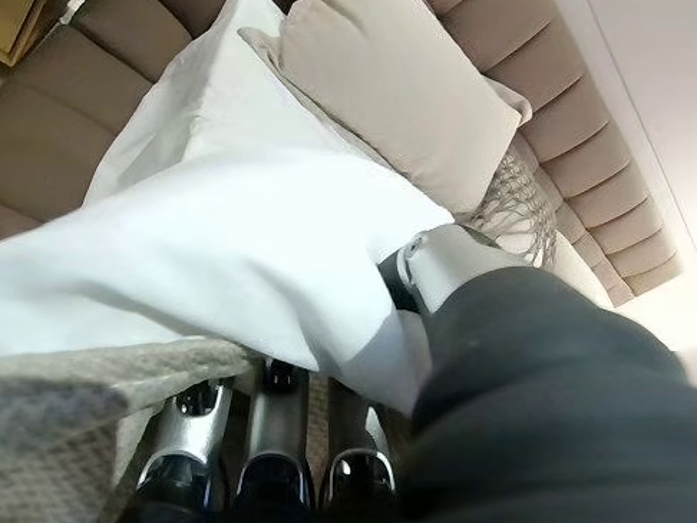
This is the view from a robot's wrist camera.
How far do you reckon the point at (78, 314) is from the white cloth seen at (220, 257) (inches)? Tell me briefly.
Roughly 1.1 inches in a straight line.

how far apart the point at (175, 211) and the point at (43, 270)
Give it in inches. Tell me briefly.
approx 1.0 inches

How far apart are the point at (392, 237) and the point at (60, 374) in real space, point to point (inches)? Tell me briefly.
Close to 3.0 inches.

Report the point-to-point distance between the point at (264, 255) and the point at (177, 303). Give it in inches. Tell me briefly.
roughly 0.7 inches

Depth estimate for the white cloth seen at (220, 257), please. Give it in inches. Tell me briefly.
The depth is 3.2 inches.

